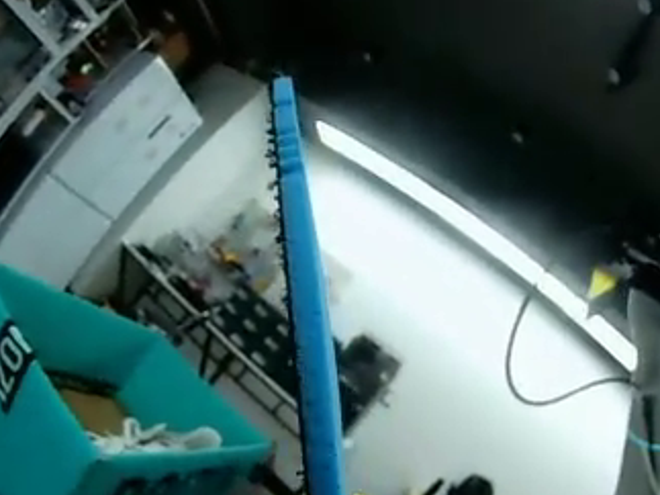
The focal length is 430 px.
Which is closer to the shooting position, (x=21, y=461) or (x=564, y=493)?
(x=21, y=461)

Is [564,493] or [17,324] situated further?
[564,493]

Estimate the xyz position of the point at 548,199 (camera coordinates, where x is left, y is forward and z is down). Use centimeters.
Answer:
(-171.2, 311.5, -44.7)

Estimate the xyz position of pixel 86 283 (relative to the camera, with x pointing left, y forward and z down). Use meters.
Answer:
(2.033, 3.209, 0.213)

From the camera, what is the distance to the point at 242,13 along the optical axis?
11.141 ft

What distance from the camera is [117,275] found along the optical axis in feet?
11.43

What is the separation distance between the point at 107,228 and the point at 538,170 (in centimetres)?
351.1

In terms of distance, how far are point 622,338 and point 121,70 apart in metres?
4.00

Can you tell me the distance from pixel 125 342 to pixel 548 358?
3155 mm

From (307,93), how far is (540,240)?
7.971 feet

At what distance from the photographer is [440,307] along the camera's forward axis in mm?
3247

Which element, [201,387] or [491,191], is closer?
[201,387]

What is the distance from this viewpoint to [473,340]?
3.10 m

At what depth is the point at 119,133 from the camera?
282.8 centimetres

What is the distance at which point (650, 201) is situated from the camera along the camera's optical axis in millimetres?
2436

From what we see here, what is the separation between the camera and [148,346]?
0.69 meters

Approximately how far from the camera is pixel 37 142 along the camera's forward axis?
98.56 inches

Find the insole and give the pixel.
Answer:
[307, 430]
